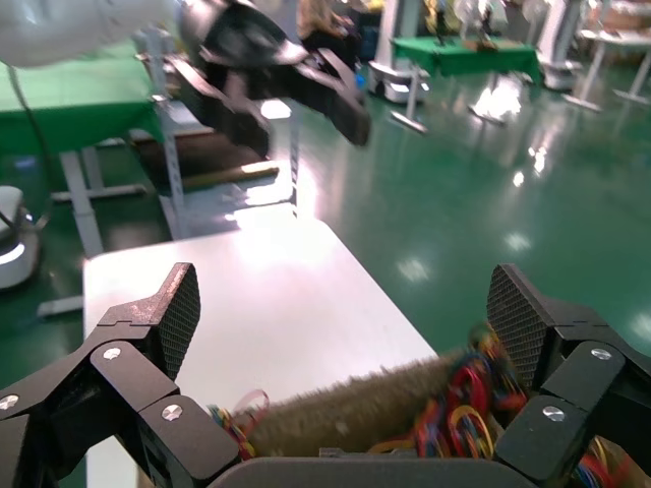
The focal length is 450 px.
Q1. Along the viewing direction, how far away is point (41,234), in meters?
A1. 2.248 m

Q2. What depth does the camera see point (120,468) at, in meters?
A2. 0.569 m

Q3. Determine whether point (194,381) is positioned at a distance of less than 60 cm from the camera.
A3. no

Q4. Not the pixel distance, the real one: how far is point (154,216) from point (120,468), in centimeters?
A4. 205.8 cm

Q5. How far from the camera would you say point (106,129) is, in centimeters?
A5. 138.4 cm

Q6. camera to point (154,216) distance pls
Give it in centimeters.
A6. 245.5 cm

